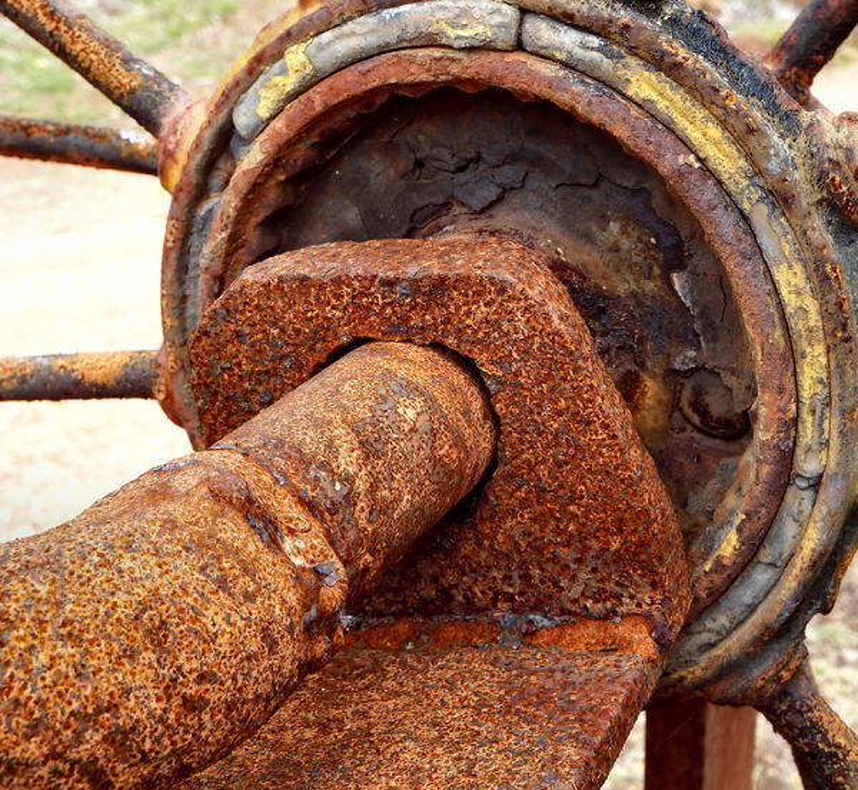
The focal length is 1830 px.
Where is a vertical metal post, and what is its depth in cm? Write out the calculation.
Location: (699, 747)
Opposite edges: (647, 749), (752, 745)
Span in the image = sqrt((752 - 647)**2 + (749 - 745)**2) = 105 px
Real span ~ 4.0 cm
Distance from the camera = focal length * real span / span in the image = 1830 * 4.0 / 105 = 69.7 cm
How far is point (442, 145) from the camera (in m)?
0.560
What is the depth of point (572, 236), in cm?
55.2
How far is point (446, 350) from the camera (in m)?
0.494
